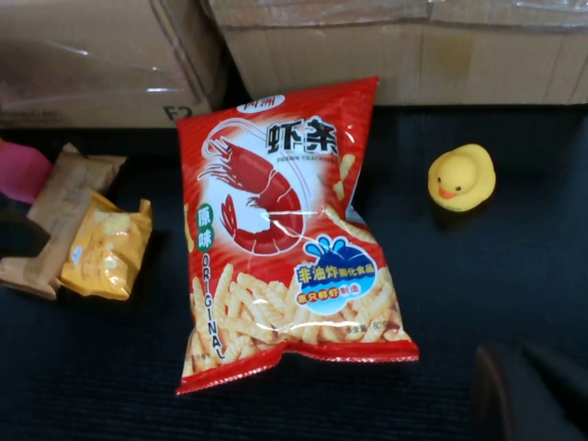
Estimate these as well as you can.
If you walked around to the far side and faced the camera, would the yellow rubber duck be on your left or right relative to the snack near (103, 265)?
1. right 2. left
2
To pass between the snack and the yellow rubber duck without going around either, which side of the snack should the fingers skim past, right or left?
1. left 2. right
2
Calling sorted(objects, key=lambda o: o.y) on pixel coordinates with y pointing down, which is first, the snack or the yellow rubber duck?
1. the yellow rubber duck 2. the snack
1
